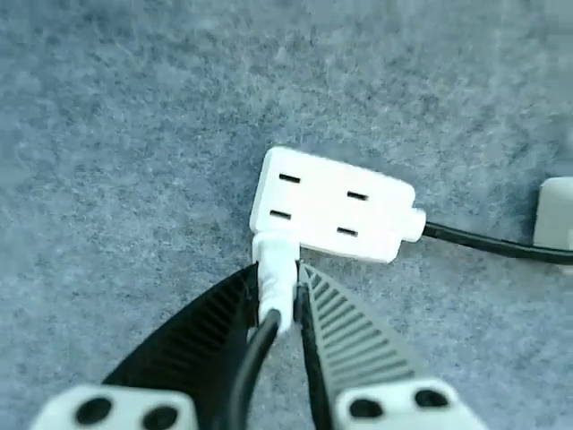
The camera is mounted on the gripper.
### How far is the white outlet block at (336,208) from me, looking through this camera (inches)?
about 5.4 in

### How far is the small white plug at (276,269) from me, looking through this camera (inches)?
about 4.9 in

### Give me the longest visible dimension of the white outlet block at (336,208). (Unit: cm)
about 6.0 cm

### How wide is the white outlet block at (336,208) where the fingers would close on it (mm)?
about 31 mm

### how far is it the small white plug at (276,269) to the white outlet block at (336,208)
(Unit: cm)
about 3.1 cm

